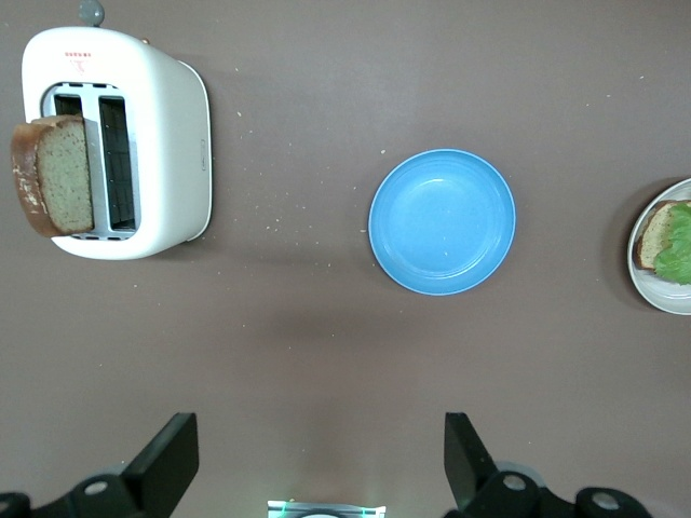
Physically, between the blue plate seen at (443, 215) and the bread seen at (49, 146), the wider object is the blue plate.
Since the blue plate seen at (443, 215) won't move, the toaster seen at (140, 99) must go to the right in the image to meet it.
compared to the bread, the blue plate seen at (443, 215) is more to the right in this shot.
Camera depth of the blue plate seen at (443, 215) relative to the bread: farther.
the on-screen vertical direction for getting the blue plate seen at (443, 215) to the toaster is up
